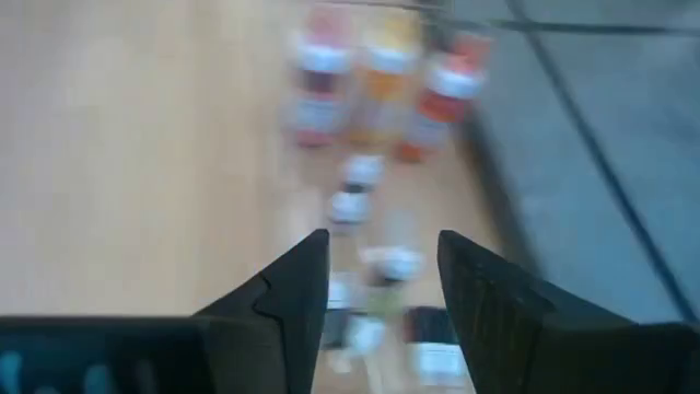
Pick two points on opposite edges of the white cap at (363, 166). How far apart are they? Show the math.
Physical span: about 2.0 cm
Opposite edges: (363, 155), (363, 184)
Span in the image = 184 - 155 = 29 px
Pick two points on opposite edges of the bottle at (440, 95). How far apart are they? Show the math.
Physical span: about 3.2 cm
Opposite edges: (427, 87), (464, 111)
Span in the image = sqrt((464 - 427)^2 + (111 - 87)^2) = 44 px
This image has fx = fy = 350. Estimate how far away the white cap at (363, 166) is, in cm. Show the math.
Depth = focal length * physical span / span in the image = 350 * 2.0 / 29 = 24.1 cm
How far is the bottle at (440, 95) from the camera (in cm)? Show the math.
Depth = focal length * physical span / span in the image = 350 * 3.2 / 44 = 25.5 cm
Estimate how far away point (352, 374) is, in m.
0.221
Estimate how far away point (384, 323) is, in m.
0.235
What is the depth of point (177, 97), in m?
0.289
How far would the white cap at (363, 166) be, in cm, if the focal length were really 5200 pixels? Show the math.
Depth = focal length * physical span / span in the image = 5200 * 2.0 / 29 = 358.6 cm
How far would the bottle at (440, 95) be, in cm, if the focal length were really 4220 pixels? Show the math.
Depth = focal length * physical span / span in the image = 4220 * 3.2 / 44 = 306.9 cm
